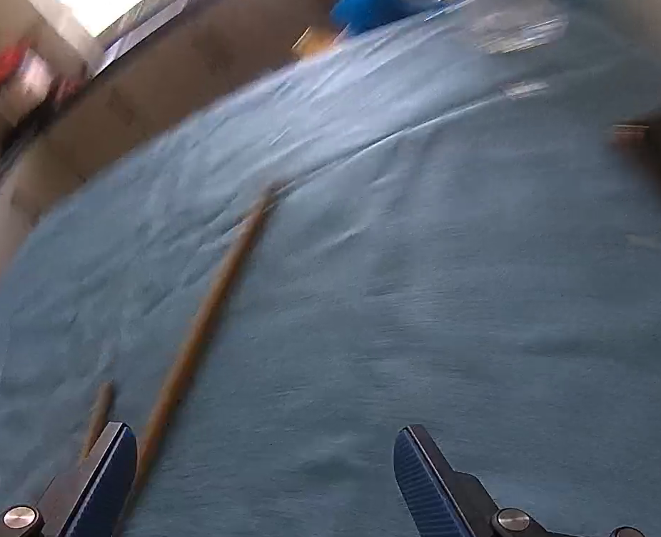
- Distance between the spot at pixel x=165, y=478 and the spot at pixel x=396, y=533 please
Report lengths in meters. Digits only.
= 0.110
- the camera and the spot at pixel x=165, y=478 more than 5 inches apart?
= yes
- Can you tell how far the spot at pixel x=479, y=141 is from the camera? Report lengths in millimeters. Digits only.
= 229
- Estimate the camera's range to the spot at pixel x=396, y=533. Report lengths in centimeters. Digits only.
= 12.2
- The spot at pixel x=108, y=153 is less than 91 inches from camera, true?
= yes
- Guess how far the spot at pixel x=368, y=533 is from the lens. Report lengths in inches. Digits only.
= 4.9
